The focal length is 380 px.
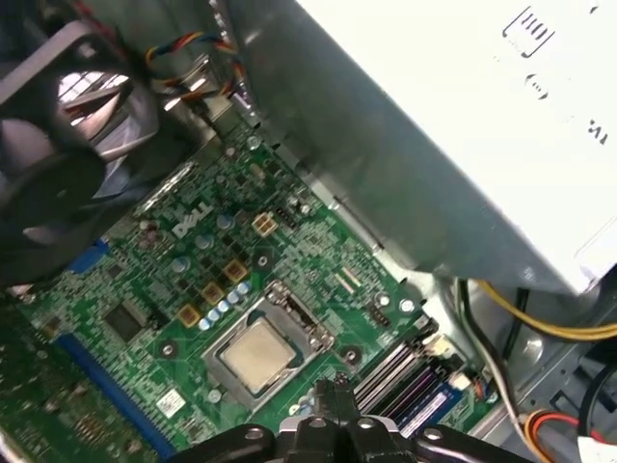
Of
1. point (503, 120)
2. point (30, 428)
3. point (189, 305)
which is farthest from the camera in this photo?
point (189, 305)

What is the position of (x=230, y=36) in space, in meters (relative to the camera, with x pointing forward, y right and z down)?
(0.152, -0.031, -0.080)

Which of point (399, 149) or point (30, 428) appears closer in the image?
point (399, 149)

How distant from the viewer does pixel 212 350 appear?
22.1 centimetres

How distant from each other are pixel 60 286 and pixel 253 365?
123mm

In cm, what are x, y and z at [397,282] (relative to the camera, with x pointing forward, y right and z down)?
(22.8, 5.3, 2.7)

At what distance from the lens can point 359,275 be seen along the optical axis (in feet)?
0.747

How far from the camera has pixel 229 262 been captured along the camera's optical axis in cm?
22.3

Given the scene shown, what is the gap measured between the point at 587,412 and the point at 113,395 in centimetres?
23.7

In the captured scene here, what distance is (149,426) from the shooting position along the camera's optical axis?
21.5 cm

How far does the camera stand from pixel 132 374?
0.221m

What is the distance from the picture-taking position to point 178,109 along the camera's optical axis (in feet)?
0.621

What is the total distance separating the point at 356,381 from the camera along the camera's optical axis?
0.731 ft

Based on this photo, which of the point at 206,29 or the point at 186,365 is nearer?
the point at 206,29

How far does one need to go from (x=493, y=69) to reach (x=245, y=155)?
16.3 cm

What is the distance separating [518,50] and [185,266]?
0.191 m

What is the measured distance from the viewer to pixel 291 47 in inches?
4.45

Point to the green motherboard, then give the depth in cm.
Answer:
[146, 288], 22.4 cm
